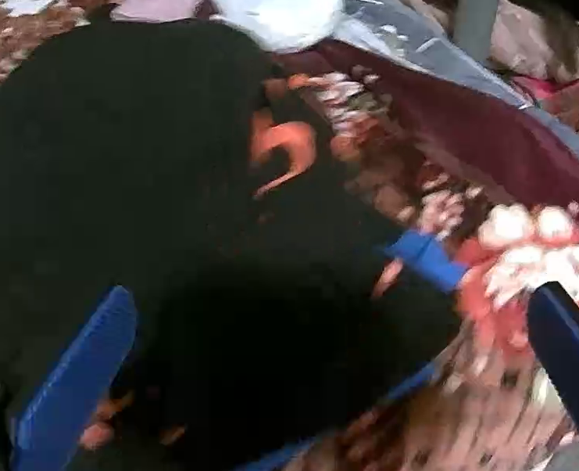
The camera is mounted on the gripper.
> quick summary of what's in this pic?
A dark piece of fabric with orange and blue details lies on a reddish-brown patterned cloth with pale flowers, with blue gripper fingers at the left and right edges.
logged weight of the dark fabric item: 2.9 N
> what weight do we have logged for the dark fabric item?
The logged weight is 2.9 N.
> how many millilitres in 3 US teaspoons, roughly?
3 US teaspoons is about 14.8 mL.
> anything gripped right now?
Nothing is clearly gripped; the blue fingers are spread apart at the sides of the frame.
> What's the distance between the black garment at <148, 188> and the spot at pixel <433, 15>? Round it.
60 centimeters
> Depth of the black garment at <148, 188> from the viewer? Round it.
26 centimeters
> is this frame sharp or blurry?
It's blurry, with soft edges and smeared detail across most of the frame.
